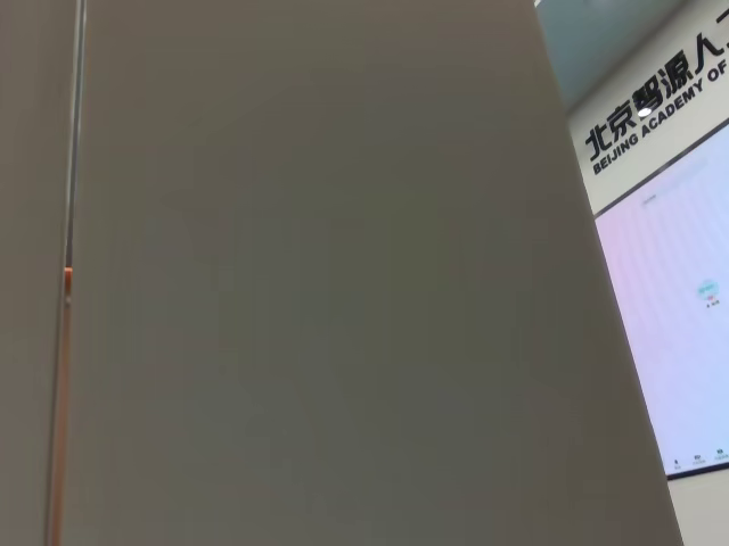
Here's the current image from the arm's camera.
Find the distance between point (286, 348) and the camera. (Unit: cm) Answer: 41
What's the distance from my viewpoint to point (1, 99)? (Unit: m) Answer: 0.40
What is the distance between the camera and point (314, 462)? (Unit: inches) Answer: 16
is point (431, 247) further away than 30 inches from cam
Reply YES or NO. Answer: NO
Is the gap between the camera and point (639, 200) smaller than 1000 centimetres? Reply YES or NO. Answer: YES
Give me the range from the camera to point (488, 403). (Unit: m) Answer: 0.46
